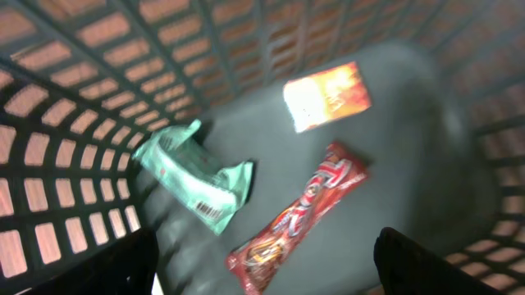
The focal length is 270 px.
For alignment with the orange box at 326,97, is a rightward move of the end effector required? Yes
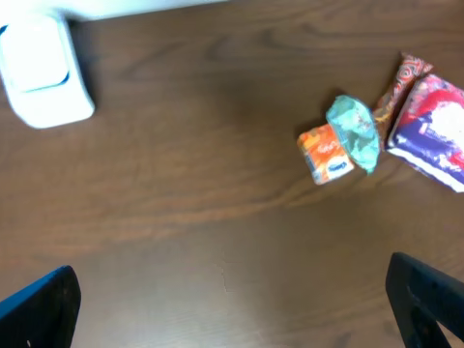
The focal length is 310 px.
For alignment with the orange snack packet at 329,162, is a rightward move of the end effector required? Yes
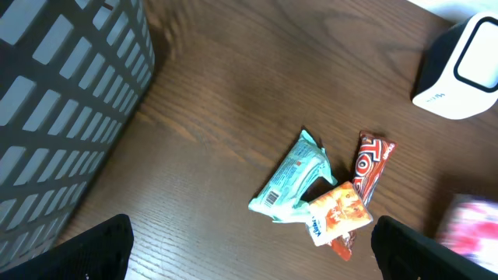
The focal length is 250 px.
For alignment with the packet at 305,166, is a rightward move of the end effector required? Yes
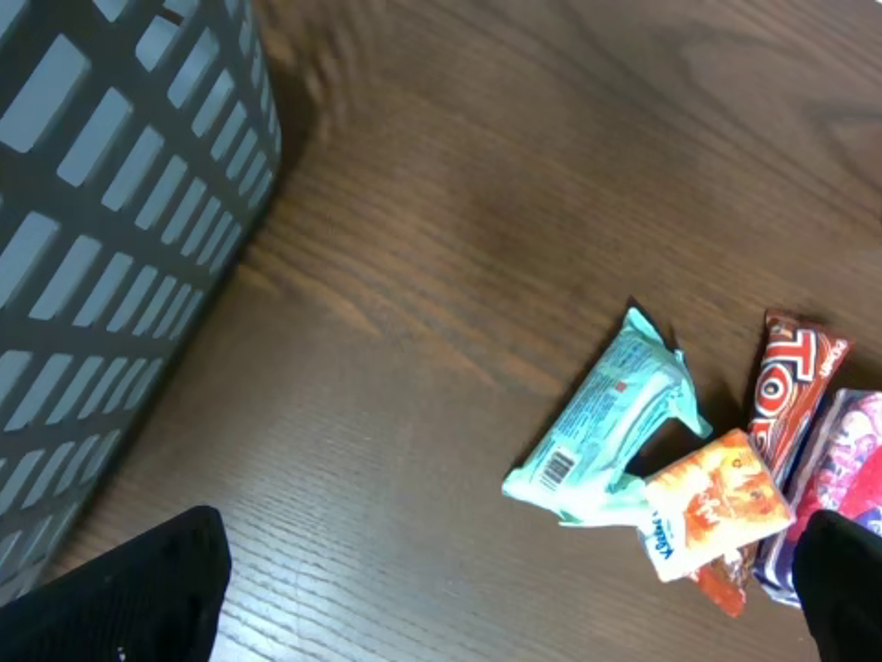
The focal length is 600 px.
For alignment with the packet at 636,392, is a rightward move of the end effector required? Yes
